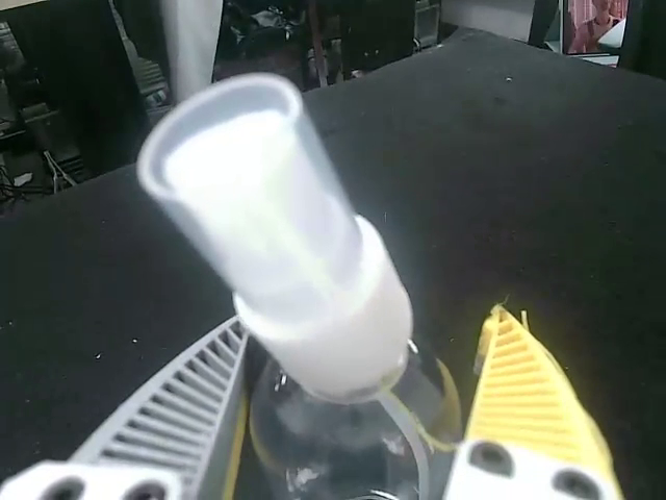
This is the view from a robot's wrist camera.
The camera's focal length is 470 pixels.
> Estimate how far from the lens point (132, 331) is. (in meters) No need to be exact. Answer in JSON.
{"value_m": 0.25}
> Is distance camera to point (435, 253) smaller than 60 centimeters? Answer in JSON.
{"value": true}
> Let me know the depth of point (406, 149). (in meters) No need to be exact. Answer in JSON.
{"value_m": 0.37}
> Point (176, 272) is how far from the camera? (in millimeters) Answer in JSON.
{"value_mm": 282}
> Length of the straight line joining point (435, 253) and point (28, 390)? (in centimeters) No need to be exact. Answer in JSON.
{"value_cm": 22}
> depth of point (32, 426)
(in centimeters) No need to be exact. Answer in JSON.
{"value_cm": 21}
